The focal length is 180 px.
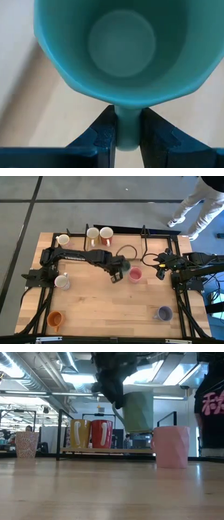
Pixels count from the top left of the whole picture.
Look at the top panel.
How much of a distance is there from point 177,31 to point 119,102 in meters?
0.070

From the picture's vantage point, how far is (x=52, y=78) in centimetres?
25.7

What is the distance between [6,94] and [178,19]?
0.209 meters

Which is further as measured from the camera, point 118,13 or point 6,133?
point 6,133

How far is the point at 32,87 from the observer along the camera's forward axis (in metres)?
0.257

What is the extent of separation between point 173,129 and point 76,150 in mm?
50

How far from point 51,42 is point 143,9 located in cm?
7.5

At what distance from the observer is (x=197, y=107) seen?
25.8cm

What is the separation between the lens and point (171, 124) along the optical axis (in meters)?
0.078

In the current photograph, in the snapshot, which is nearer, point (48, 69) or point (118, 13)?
point (118, 13)

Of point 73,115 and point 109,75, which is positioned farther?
point 73,115

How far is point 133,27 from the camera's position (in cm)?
13.0

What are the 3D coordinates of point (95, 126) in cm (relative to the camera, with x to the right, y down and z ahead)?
(-0.7, 1.8, 7.6)

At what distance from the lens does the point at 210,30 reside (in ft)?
0.295

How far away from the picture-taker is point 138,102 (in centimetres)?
7.2

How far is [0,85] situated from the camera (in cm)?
21.5

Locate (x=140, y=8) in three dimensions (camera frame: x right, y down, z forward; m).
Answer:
(0.021, -0.053, 0.124)
